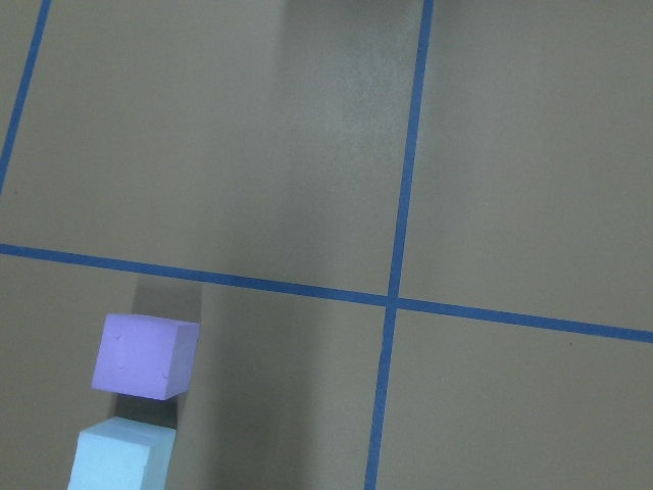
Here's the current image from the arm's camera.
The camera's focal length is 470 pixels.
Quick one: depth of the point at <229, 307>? About 17.4 in
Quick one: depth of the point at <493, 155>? About 17.8 in
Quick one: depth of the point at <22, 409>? About 17.1 in
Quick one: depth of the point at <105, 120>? About 18.6 in
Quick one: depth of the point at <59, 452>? About 16.8 in
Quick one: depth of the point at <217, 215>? About 17.9 in
